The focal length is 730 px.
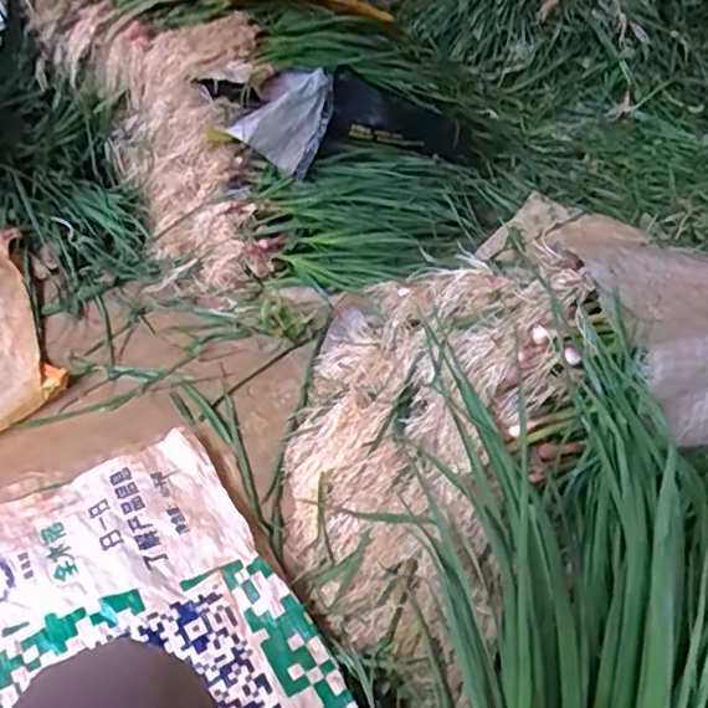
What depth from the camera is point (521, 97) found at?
5.746ft

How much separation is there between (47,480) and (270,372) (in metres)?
0.36

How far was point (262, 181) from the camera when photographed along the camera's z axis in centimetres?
126.0

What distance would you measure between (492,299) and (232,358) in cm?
65.8

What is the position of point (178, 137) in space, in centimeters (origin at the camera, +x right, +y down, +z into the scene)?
(-30.0, -37.0, 124.2)

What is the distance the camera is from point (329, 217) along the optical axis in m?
1.27

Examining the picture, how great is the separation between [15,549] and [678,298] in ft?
2.75

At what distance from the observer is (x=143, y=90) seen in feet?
3.85

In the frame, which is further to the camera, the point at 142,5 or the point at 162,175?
the point at 162,175

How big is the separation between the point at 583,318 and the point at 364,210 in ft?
2.56

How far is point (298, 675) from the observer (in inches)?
30.97

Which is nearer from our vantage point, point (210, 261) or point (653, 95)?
point (210, 261)

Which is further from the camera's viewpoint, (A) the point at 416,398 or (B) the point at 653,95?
(B) the point at 653,95

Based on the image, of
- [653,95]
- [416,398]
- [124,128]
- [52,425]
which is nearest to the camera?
[416,398]

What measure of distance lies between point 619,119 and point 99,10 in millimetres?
1165

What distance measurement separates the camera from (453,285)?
28.38 inches

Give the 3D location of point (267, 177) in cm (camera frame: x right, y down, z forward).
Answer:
(-15.0, -30.7, 126.3)

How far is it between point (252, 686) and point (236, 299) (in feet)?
2.30

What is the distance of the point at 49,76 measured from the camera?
4.220ft

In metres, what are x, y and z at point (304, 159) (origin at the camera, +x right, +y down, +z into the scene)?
(-0.086, -0.339, 1.270)

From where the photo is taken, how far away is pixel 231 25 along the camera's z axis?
3.825ft

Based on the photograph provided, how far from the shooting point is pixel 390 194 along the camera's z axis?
4.284 ft

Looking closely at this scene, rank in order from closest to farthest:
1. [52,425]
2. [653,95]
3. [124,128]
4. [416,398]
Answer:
[416,398] → [52,425] → [124,128] → [653,95]
